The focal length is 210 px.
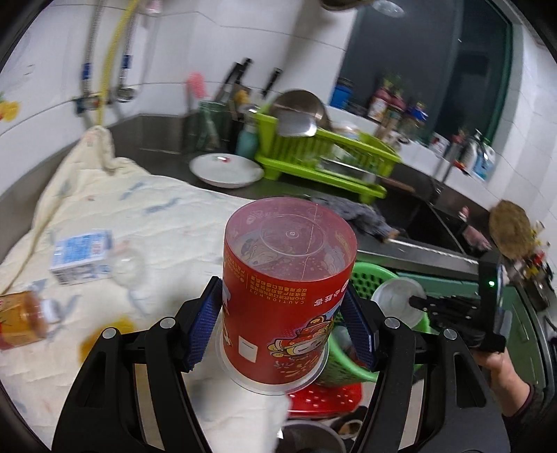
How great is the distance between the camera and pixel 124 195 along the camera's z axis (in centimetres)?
36.8

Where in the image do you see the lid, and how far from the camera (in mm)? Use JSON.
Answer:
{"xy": [397, 296], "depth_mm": 293}

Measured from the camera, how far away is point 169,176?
486mm

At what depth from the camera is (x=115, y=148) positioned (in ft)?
1.52

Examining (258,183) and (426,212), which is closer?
(258,183)

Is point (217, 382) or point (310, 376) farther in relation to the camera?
point (217, 382)

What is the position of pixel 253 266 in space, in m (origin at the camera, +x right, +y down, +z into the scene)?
(-0.009, 0.014, 0.072)

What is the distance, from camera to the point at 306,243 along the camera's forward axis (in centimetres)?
8.4

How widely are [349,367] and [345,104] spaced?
857mm

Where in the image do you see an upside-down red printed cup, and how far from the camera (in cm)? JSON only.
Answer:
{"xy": [289, 279], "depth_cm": 6.9}

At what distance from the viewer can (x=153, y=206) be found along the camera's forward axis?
366 mm

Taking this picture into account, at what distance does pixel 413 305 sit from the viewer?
264 millimetres

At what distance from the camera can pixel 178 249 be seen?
12.08 inches

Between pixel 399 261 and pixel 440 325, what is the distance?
0.28 m

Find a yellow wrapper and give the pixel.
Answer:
(90, 345)

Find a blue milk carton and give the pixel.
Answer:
(82, 256)

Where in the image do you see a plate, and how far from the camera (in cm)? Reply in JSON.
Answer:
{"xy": [226, 171], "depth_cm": 55.5}

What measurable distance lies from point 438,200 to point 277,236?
3.704 feet

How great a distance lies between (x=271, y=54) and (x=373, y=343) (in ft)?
2.82

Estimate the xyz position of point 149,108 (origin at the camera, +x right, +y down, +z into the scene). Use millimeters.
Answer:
(-428, -382, 528)

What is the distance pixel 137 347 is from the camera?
0.198ft

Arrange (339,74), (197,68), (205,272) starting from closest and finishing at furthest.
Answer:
(205,272) → (197,68) → (339,74)

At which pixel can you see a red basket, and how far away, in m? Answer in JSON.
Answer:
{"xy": [324, 394], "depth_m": 0.403}
